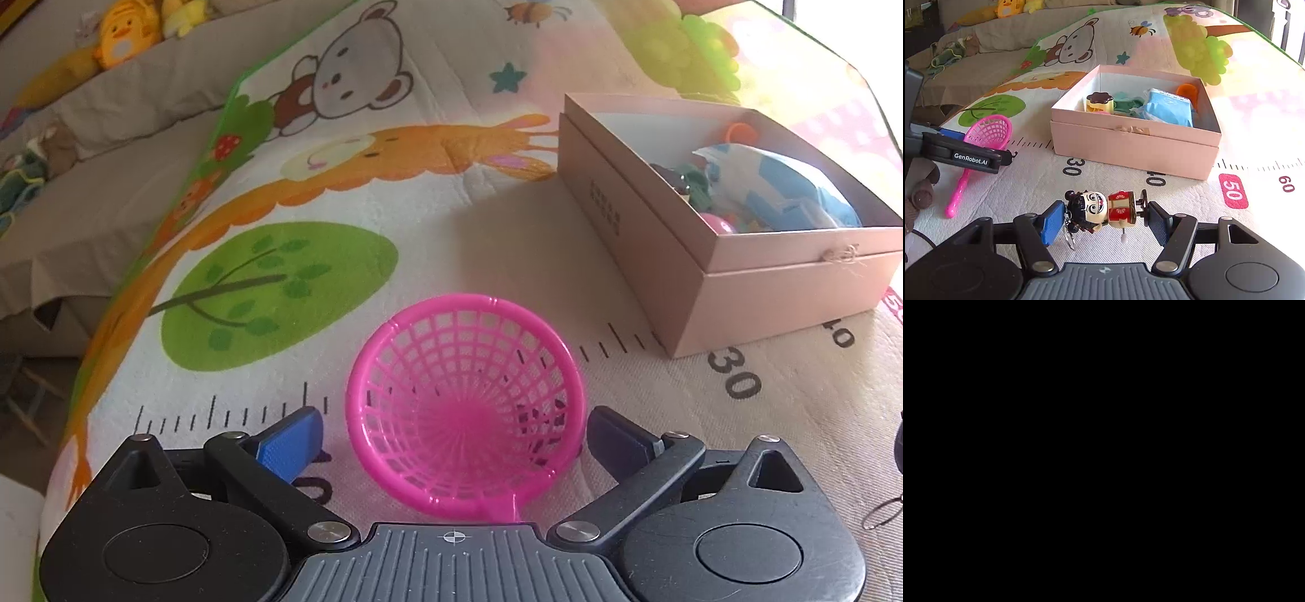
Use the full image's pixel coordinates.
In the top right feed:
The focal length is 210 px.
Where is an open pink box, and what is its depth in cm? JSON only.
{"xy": [1130, 148], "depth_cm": 23.5}
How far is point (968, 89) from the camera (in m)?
0.857
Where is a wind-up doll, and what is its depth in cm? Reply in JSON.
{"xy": [1102, 210], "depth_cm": 12.4}
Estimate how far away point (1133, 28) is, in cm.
54.5
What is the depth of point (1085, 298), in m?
0.043
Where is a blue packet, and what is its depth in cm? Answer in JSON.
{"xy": [1169, 107], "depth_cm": 24.1}
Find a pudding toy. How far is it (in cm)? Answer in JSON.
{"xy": [1099, 101], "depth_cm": 30.3}
